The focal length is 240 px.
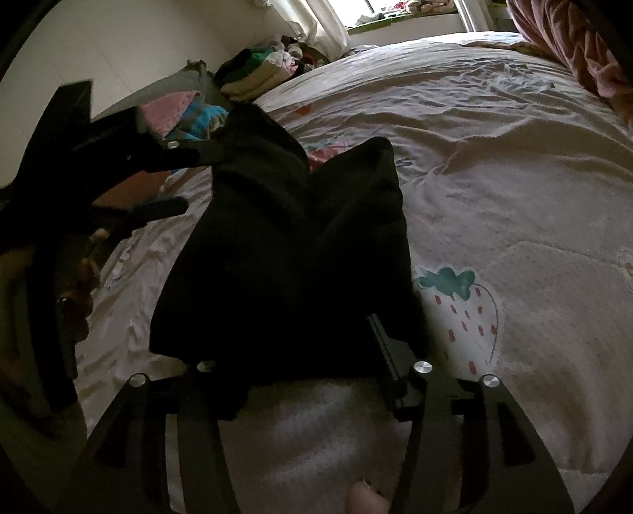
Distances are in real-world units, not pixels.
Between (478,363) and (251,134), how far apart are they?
218 millimetres

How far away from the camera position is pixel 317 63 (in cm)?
155.6

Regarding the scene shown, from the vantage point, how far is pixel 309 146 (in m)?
0.35

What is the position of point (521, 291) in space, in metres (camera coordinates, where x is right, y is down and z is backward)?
(0.111, 0.017, -0.095)

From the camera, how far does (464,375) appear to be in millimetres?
78

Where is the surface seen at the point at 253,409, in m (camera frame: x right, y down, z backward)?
(-0.038, 0.092, -0.126)

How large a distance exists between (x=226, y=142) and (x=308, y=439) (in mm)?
216

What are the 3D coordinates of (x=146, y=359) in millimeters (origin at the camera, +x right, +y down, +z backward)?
(-195, 116, -214)

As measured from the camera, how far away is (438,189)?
177 mm

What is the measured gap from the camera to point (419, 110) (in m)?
0.26

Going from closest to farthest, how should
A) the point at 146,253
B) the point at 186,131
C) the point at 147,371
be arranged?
the point at 147,371 < the point at 146,253 < the point at 186,131

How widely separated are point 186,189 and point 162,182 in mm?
155

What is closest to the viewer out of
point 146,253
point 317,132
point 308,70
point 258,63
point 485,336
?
point 485,336

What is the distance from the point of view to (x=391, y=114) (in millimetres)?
280

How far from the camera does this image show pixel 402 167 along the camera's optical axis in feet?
0.71

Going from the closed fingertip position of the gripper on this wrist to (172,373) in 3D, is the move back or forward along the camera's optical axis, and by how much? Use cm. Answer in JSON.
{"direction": "forward", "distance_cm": 5.2}

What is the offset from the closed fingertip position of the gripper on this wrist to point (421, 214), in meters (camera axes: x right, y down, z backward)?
(0.079, -0.071, -0.041)

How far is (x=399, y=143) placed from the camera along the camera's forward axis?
9.46 inches

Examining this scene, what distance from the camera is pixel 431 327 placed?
0.339ft

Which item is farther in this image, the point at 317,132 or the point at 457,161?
the point at 317,132

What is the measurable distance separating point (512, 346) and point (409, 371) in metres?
0.06

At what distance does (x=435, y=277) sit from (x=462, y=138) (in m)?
0.17

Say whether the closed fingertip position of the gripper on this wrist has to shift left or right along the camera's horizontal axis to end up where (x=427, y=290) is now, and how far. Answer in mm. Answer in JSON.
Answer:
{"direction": "right", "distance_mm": 57}

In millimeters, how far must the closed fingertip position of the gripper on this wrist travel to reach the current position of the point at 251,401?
66

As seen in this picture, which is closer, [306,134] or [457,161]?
[457,161]

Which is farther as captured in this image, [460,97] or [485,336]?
[460,97]

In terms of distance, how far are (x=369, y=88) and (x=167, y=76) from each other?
169.0 cm
